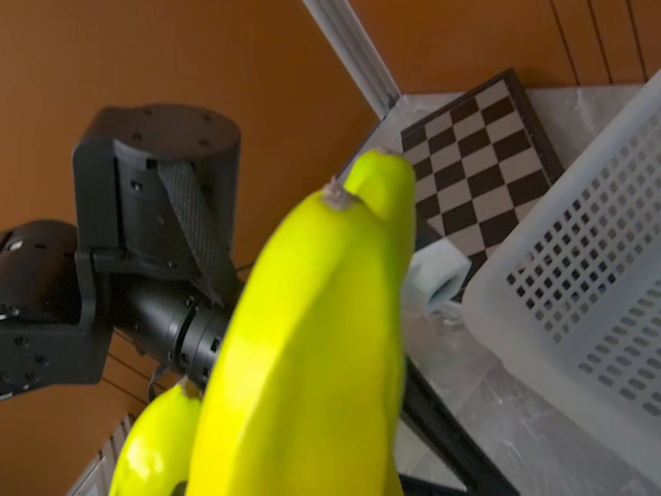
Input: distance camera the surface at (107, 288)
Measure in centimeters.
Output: 20 cm.
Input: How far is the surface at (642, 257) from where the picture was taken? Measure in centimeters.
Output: 40 cm.
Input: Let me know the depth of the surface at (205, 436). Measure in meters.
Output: 0.07 m.
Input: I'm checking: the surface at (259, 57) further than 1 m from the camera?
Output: No.
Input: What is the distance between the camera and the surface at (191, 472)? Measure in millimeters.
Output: 68 mm.
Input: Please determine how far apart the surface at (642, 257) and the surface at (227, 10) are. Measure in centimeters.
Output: 61 cm.
